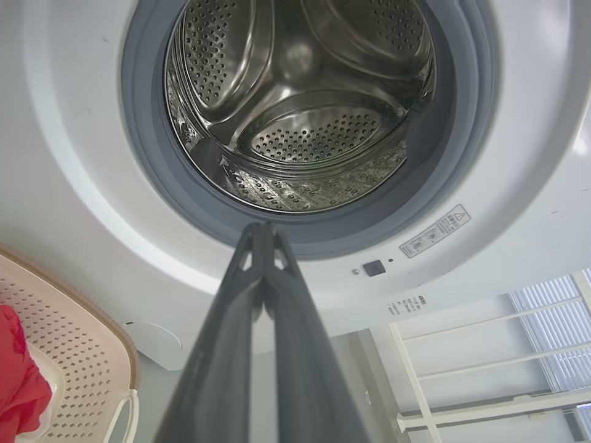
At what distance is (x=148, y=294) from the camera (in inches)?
16.88

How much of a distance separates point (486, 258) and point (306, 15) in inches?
19.67

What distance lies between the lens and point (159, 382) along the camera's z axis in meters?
0.591

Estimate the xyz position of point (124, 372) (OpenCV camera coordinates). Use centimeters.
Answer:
(-23.8, 21.1, 40.5)

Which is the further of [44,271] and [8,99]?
[44,271]

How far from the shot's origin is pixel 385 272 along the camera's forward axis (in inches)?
16.05

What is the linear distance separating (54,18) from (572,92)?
1.456 feet

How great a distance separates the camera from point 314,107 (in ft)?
2.165

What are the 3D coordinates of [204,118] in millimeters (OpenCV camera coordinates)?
(-208, -236, 675)

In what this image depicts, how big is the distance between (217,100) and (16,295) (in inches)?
19.92

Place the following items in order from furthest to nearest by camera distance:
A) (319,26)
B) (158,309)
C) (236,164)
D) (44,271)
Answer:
(236,164)
(319,26)
(158,309)
(44,271)

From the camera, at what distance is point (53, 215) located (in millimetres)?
346

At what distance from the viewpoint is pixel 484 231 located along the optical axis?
0.350 metres

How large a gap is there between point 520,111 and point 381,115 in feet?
1.358

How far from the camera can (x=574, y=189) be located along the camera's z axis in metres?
0.303

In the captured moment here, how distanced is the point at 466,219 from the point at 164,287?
389 millimetres

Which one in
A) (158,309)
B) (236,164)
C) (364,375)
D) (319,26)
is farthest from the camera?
(364,375)

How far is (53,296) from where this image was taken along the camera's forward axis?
1.182 feet

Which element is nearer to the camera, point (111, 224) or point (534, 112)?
point (534, 112)

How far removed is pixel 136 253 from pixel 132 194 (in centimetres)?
8.1

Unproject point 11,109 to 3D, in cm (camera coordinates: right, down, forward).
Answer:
(-28.0, -11.1, 26.6)

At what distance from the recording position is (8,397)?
30.3 cm
